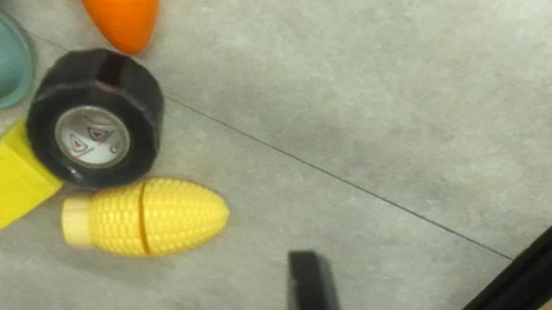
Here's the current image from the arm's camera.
Width across the toy corn near x=146, y=218, please. Measure in m. Digits only.
0.036
Quick question, how long is the toy corn near x=146, y=218 in m? Digits only.
0.079
